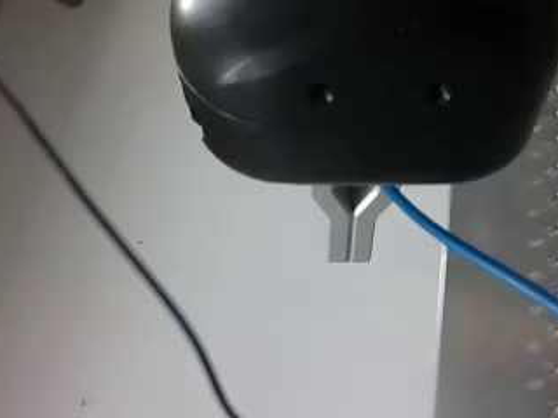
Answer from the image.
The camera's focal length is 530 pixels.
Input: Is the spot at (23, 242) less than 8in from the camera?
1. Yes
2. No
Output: 2.
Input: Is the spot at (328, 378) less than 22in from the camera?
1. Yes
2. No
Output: 1.
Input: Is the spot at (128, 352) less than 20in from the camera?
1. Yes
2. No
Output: 1.
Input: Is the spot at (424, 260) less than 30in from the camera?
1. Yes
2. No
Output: 1.
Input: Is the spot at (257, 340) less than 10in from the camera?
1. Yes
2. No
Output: 2.
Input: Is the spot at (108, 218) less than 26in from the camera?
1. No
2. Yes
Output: 2.
